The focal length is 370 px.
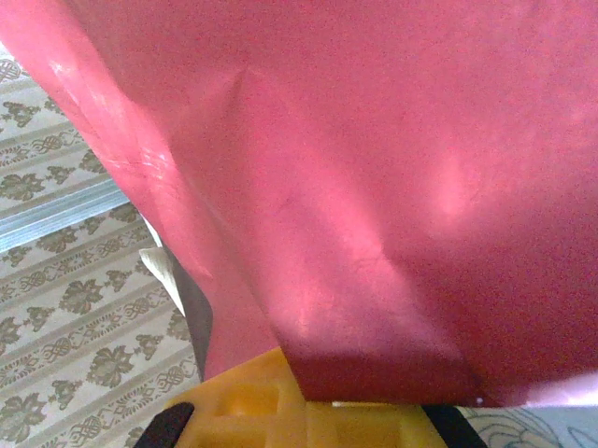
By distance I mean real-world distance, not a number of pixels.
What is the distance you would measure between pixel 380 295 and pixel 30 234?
2.695 ft

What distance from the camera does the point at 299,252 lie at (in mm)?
67

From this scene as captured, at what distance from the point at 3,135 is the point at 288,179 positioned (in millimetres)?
691

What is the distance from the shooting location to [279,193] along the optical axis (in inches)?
2.60

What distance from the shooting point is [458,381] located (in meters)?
0.064

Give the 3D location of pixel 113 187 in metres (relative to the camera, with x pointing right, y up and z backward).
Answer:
(-0.388, 0.076, -0.748)

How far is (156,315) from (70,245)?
229 millimetres

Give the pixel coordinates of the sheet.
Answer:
[374, 187]

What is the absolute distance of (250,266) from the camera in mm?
74

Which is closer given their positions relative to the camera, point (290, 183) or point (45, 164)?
point (290, 183)

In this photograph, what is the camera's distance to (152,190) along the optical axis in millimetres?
107

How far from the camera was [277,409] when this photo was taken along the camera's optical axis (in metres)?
0.063

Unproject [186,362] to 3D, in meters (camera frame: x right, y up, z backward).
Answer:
(-0.195, -0.235, -0.615)

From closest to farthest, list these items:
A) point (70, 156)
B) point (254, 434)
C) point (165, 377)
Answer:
1. point (254, 434)
2. point (165, 377)
3. point (70, 156)

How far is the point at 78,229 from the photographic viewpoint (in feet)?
2.356

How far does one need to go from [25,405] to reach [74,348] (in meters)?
0.096

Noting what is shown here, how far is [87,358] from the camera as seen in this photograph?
59.8cm

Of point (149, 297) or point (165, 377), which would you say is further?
point (149, 297)
